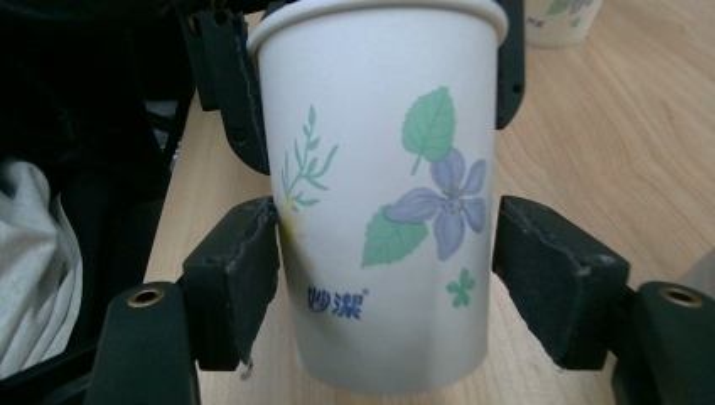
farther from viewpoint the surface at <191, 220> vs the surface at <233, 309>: the surface at <191, 220>
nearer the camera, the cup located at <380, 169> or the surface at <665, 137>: the cup located at <380, 169>
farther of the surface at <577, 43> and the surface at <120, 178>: the surface at <120, 178>
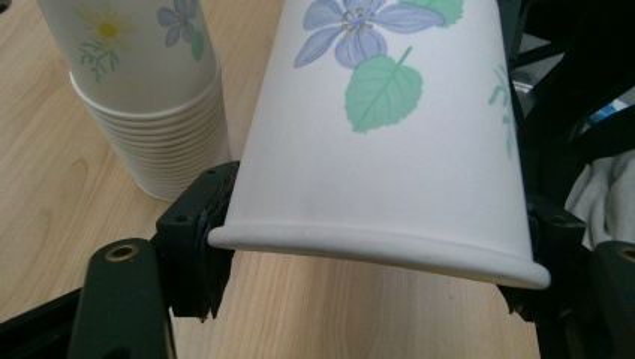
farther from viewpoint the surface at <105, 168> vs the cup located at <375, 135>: the surface at <105, 168>
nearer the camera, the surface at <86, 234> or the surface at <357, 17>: the surface at <357, 17>
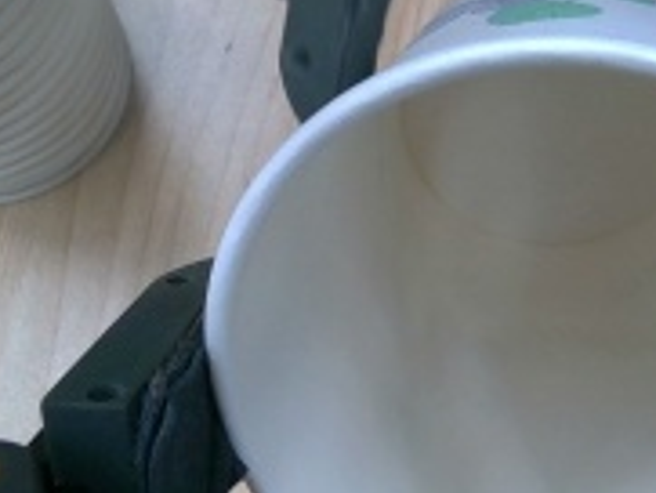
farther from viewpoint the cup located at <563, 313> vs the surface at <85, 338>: the surface at <85, 338>
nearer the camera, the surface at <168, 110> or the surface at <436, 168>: the surface at <436, 168>
